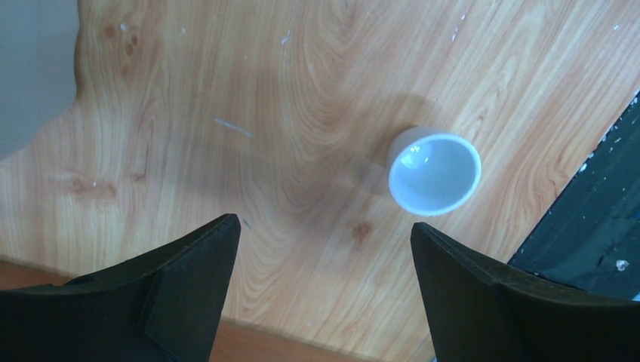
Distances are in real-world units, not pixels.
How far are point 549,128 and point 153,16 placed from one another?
22.5cm

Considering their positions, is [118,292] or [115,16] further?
[115,16]

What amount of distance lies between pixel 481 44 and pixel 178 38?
155 mm

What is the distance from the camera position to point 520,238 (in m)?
0.230

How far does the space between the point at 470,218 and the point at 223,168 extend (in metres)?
0.163

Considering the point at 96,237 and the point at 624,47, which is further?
the point at 96,237

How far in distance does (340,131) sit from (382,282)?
121 millimetres

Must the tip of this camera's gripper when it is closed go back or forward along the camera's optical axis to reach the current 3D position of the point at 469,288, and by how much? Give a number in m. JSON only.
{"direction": "back", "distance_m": 0.060}

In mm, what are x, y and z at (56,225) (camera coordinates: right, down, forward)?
(-169, 26, 202)

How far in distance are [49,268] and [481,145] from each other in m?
0.291

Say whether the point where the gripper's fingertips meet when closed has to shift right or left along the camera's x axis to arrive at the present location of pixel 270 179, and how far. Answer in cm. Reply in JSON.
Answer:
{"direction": "left", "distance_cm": 3.3}

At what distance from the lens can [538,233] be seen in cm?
22.9

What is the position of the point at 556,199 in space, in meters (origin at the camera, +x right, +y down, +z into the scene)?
(0.156, 0.010, 0.218)

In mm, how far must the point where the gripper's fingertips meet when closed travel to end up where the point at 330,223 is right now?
65

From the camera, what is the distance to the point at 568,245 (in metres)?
0.234

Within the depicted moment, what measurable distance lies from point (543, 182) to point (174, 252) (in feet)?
0.720

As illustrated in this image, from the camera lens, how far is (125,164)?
187 mm

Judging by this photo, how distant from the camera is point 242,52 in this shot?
164mm

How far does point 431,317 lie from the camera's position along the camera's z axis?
4.75 inches

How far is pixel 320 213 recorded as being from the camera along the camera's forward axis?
210 mm

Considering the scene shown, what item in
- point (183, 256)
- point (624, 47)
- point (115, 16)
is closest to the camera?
point (183, 256)

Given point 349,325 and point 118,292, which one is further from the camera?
point 349,325

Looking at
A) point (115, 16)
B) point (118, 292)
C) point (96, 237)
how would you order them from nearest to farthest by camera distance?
point (118, 292)
point (115, 16)
point (96, 237)

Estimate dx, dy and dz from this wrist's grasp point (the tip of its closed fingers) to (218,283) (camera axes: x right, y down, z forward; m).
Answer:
(-0.040, 0.019, -0.025)

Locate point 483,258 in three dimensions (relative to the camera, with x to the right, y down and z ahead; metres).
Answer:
(0.048, 0.022, 0.099)

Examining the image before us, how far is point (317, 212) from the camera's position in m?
0.210

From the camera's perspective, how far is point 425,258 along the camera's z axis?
13.0cm
